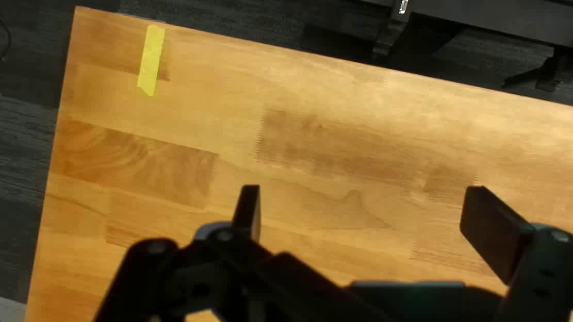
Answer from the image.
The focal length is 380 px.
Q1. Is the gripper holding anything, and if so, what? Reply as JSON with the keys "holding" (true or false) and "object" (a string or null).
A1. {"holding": false, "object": null}

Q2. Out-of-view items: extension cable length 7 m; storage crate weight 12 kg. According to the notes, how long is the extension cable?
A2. The extension cable is 7 m long.

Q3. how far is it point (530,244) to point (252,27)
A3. Approx. 120 cm.

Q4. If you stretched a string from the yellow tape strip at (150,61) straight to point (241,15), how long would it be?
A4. Approx. 80 cm.

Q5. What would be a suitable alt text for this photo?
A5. A black gripper hovers over a wooden tabletop with a short strip of yellow tape near one corner.

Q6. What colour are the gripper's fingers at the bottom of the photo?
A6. The gripper's fingers are black.

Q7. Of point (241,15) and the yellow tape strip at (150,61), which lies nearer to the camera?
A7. The yellow tape strip at (150,61).

